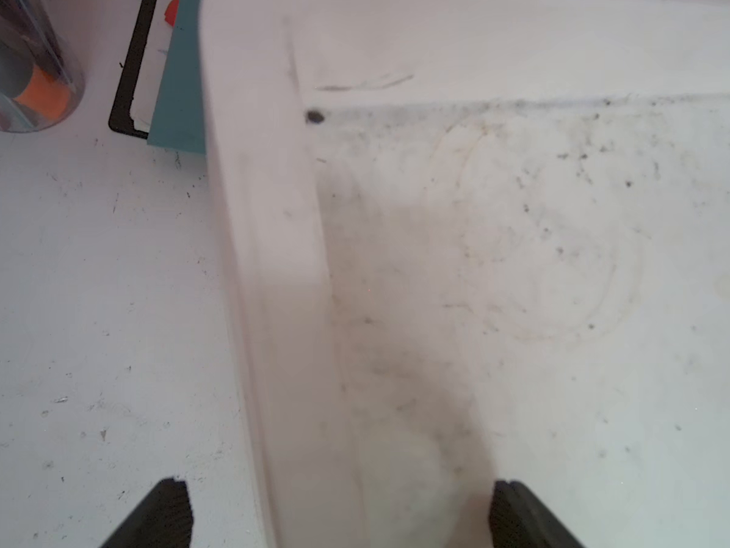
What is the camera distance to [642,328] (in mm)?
119

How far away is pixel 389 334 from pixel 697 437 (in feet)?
0.308

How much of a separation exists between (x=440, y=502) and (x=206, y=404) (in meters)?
0.250

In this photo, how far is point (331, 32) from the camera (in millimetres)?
85

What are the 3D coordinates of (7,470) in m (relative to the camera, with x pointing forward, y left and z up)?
(0.256, 0.230, -0.118)

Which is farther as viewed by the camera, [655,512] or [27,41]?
[27,41]

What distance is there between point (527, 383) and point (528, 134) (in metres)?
0.066

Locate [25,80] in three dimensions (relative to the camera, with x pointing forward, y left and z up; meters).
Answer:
(0.265, 0.226, 0.120)

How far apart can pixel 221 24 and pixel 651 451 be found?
5.51 inches

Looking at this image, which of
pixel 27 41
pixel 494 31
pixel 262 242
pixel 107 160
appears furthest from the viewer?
pixel 107 160

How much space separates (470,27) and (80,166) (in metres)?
0.318

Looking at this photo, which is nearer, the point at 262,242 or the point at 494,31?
the point at 262,242

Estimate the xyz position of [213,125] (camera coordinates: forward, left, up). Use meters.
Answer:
(0.073, 0.027, 0.025)

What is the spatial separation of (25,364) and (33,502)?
0.272ft

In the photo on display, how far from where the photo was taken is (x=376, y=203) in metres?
0.102

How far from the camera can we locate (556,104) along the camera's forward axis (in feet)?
0.411

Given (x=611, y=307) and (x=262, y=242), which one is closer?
(x=262, y=242)

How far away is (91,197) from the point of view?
0.988ft

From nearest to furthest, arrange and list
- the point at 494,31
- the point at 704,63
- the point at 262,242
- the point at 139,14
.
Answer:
the point at 262,242 → the point at 494,31 → the point at 704,63 → the point at 139,14

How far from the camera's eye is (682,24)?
120mm

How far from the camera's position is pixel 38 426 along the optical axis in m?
0.265

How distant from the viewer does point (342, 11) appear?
8.2 centimetres

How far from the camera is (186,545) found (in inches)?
3.72
